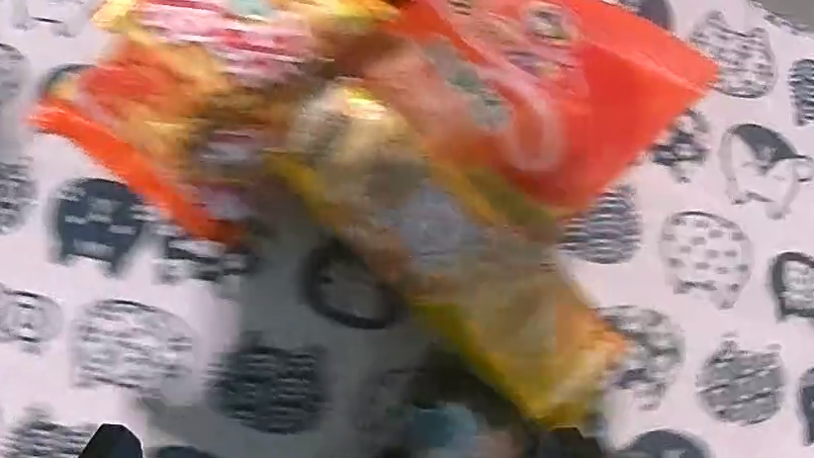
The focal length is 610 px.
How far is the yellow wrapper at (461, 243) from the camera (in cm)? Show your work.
Physical size ≈ 4.1 cm
Opposite edges: (407, 300), (497, 206)
Apparent size = √((497 − 407)² + (300 − 206)²) = 130 px
Depth = focal length × physical size / apparent size = 610 × 4.1 / 130 = 19.2 cm
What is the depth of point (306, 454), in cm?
20.4
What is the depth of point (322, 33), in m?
0.148
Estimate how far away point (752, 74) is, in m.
0.208
